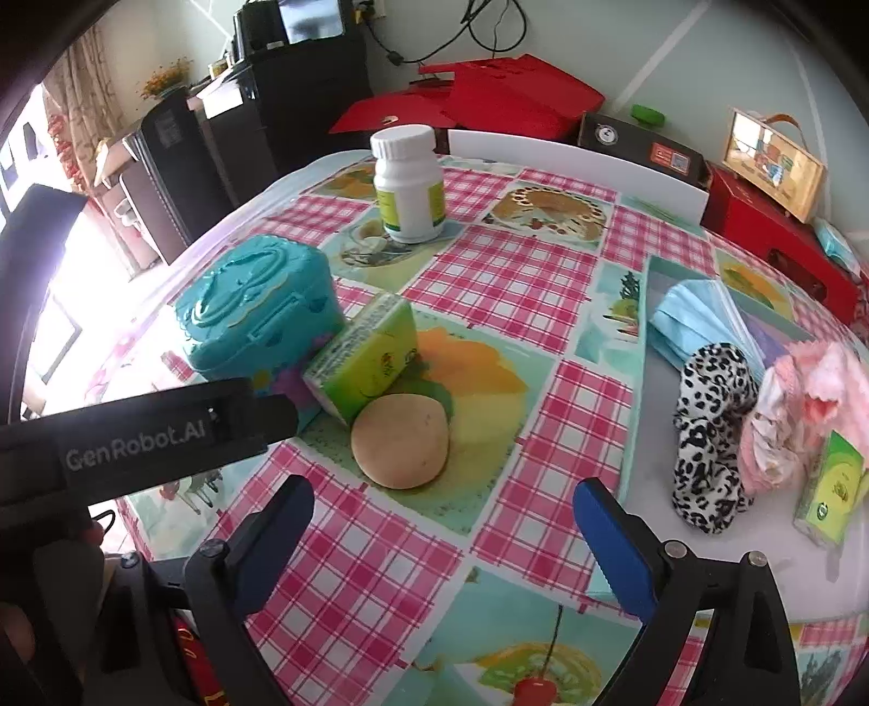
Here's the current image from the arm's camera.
Q1. Turn the photo upside down with a half-turn. Is the white pill bottle at (408, 181) then to the left or right of the blue face mask at (692, 320)?
A. left
B. right
A1. B

Q2. Turn this picture upside down. Is the leopard scrunchie at (709, 434) then on the left or right of the white pill bottle at (408, 181)?
A. right
B. left
A2. B

Q3. Should someone behind the camera, looking the same way, grab the leopard scrunchie at (709, 434) with their left or right hand if they want to reach across their body?
A. right
B. left
A3. B

